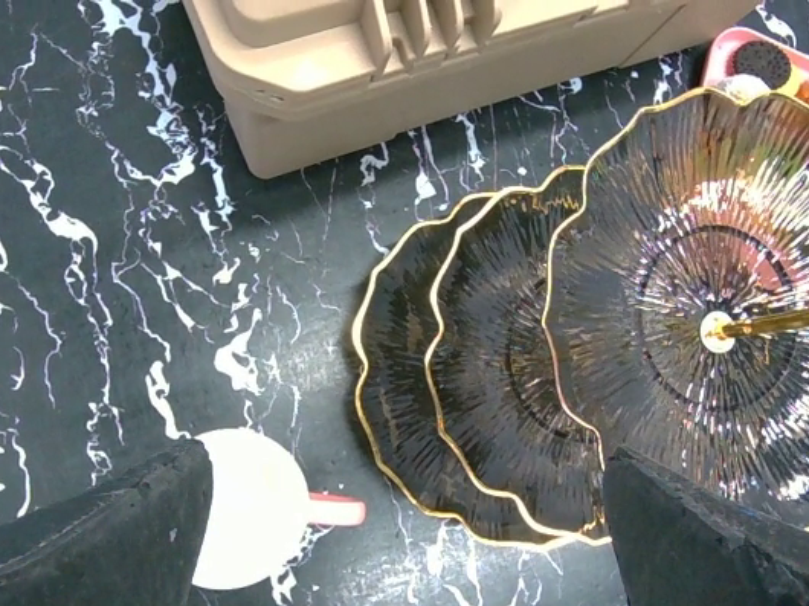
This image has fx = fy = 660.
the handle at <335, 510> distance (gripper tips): 22.9 cm
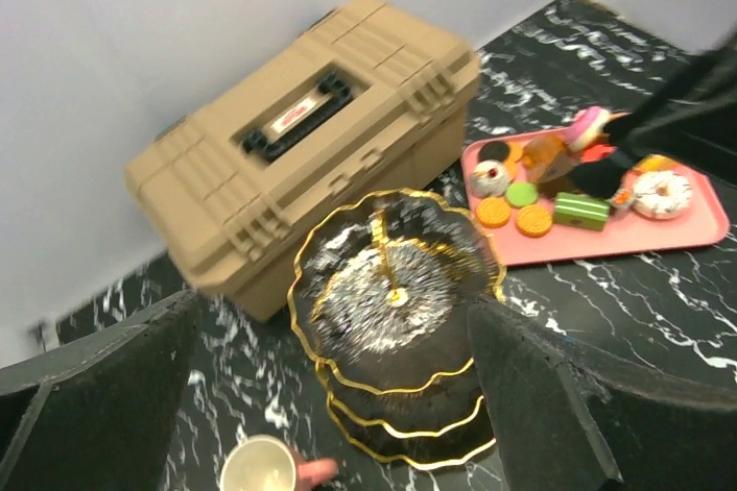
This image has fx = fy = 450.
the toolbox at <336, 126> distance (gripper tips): 39.7 cm
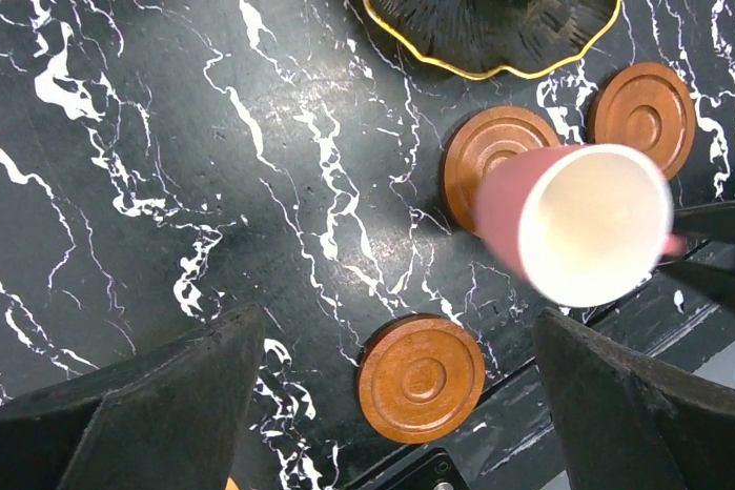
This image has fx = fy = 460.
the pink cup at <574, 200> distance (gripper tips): 17.7 cm
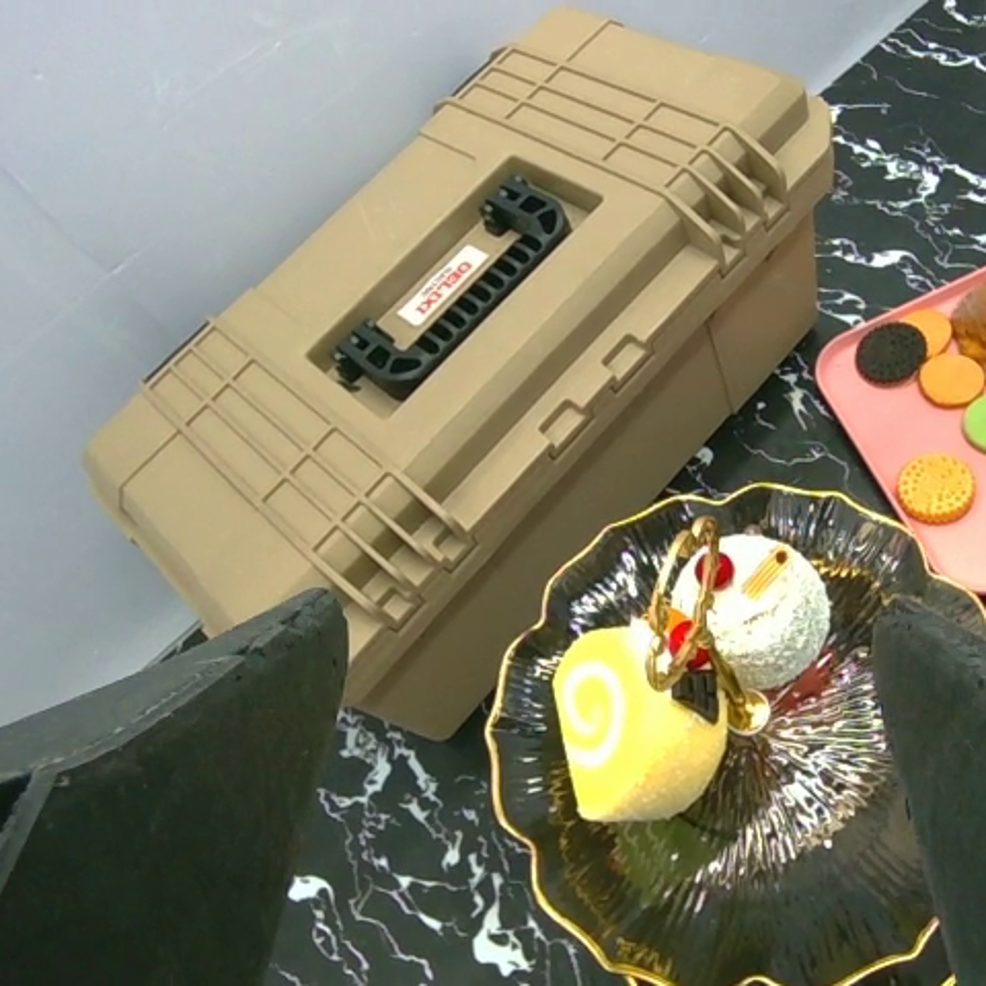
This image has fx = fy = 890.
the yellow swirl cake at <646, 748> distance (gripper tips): 12.8 cm
